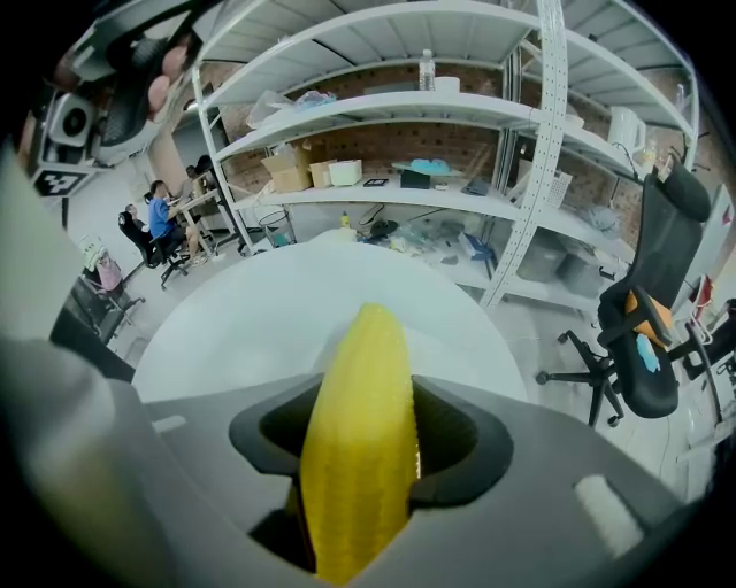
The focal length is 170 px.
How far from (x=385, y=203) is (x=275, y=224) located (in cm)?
85.5

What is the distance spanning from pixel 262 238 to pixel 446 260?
78.72 inches

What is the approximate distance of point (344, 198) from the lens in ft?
2.669

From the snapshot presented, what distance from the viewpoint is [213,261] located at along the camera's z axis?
1.686 metres

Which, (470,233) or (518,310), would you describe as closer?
(518,310)

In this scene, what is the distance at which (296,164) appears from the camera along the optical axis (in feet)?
2.697

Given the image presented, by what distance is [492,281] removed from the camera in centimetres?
83.6

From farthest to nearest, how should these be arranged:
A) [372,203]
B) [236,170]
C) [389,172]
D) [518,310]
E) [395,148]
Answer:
1. [236,170]
2. [372,203]
3. [389,172]
4. [395,148]
5. [518,310]

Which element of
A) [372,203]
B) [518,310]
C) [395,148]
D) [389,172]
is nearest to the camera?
[518,310]

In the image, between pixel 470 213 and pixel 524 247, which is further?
pixel 470 213

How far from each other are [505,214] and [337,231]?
33.16 inches

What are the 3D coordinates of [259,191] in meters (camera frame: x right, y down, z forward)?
(-1.336, -1.202, 1.704)

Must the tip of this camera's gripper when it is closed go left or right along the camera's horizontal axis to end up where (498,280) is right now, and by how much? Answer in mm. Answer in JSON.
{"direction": "right", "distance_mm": 698}

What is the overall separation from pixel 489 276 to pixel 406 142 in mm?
1066

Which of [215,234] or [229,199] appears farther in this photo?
[215,234]

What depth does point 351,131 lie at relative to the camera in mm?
1040

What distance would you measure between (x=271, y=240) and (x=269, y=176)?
0.988m

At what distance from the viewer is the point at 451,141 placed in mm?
896

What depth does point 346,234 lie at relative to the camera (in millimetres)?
917

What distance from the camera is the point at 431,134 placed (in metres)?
0.908

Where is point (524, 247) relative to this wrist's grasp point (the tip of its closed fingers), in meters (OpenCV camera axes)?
(0.731, -0.259, 0.538)

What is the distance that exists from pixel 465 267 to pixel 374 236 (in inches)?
25.36

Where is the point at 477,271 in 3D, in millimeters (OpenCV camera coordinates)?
(629, -115, 924)

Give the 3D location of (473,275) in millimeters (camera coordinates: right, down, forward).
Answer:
(583, -92, 905)

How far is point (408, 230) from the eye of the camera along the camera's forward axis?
1.122m

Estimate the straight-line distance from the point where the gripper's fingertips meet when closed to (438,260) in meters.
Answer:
1.017

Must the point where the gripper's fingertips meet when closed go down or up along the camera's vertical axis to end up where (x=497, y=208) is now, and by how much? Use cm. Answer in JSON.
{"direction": "up", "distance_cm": 40.8}
